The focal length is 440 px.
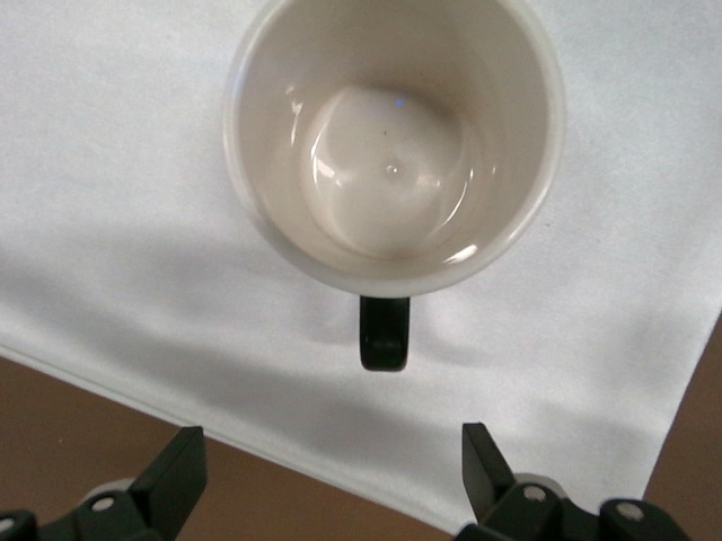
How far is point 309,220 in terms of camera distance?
0.203 meters

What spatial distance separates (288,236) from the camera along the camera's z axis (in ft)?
0.526

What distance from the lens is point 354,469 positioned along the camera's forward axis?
20.9cm

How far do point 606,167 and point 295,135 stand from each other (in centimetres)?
14.2

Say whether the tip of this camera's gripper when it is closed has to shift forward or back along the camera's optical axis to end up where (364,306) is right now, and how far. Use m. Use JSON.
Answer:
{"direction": "back", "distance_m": 0.019}

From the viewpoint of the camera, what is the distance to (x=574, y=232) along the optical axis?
0.655 ft

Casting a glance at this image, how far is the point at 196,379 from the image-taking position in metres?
0.212

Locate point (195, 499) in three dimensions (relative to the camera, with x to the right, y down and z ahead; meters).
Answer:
(-0.054, 0.074, 0.140)

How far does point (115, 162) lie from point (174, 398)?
0.118m

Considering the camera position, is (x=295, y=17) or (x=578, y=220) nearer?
(x=295, y=17)

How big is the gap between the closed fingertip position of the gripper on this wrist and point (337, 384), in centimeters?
4.6

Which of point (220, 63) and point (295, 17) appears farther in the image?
point (220, 63)

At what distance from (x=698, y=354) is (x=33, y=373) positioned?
1.083ft

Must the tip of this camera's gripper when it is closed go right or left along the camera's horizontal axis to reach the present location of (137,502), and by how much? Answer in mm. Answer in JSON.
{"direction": "left", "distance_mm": 47}

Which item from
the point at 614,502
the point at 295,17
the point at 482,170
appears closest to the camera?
the point at 614,502

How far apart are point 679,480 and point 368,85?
9.36 inches

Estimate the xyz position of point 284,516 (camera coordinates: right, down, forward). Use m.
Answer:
(-0.040, 0.126, 0.222)

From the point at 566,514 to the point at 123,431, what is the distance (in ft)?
0.703

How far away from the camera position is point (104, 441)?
22.6 cm

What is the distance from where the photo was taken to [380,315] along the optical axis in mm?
144

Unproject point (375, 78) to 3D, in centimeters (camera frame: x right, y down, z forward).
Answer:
(0.5, -8.5, 19.0)

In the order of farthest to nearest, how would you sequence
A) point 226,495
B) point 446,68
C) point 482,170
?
point 226,495 > point 482,170 > point 446,68

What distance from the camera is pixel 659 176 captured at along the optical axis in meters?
0.196

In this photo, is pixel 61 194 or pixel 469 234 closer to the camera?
pixel 469 234

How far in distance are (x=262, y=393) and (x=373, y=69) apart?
0.156 meters

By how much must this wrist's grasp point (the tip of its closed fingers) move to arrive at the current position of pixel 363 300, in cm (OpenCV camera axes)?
(1.1, -5.0, -1.9)

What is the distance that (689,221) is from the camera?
0.643ft
